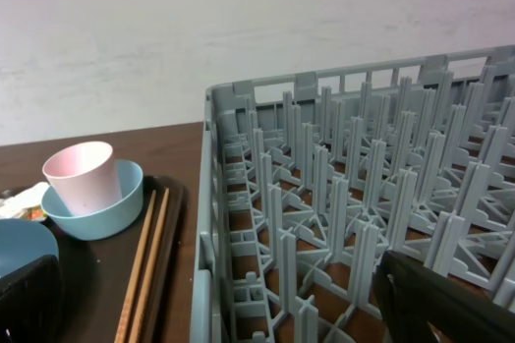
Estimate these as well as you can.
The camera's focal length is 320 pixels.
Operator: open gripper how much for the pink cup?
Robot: 65 millimetres
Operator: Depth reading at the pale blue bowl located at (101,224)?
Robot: 345 millimetres
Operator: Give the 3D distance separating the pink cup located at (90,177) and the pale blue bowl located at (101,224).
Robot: 55 millimetres
